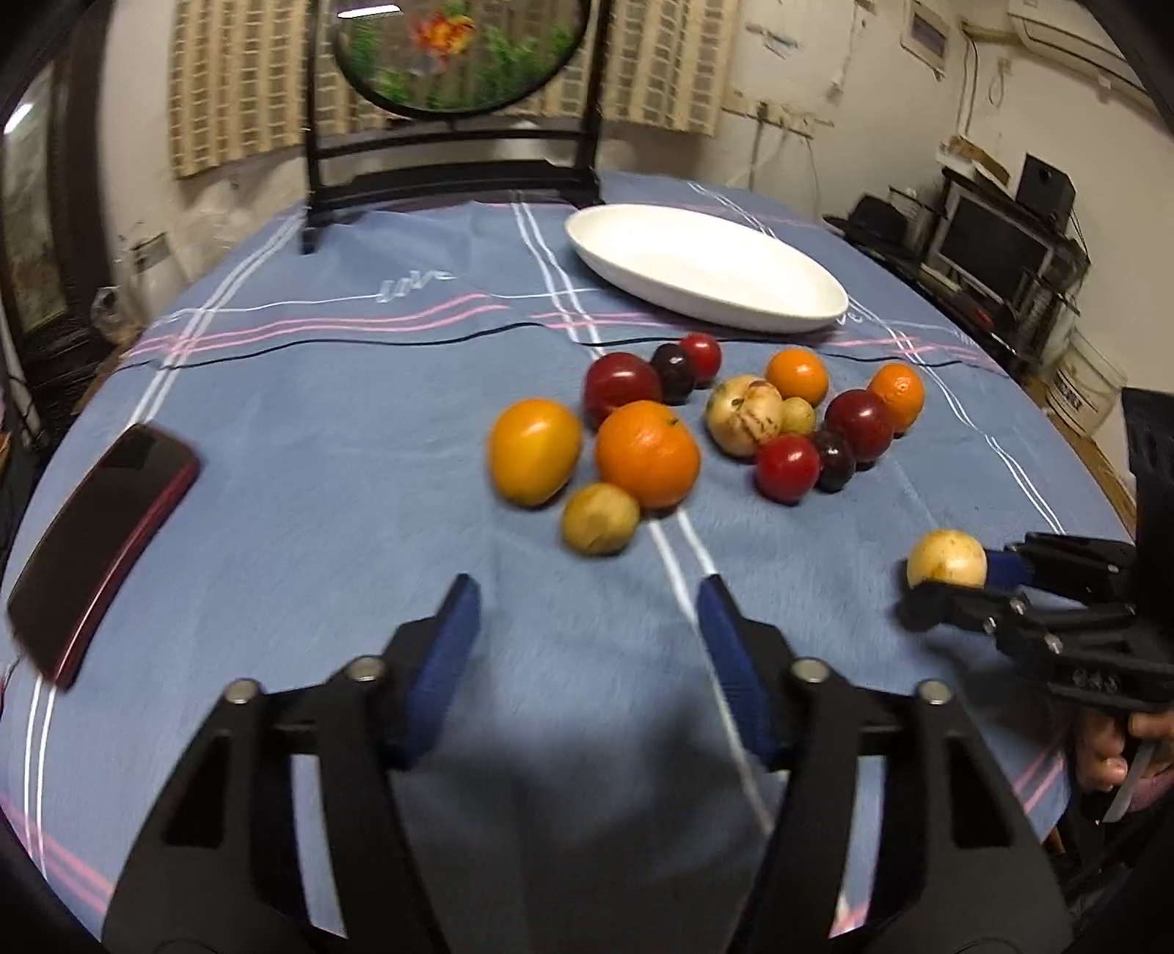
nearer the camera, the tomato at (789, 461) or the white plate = tomato
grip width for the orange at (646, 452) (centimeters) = 4.3
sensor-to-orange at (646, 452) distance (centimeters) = 16.8
